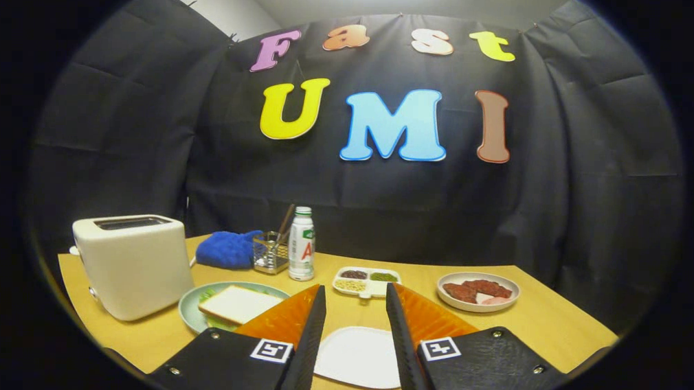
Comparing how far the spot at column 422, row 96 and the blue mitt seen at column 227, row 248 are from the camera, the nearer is the blue mitt seen at column 227, row 248.
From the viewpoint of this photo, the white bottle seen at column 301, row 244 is fifty-one centimetres away.
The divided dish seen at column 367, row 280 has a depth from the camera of fifty-one centimetres.
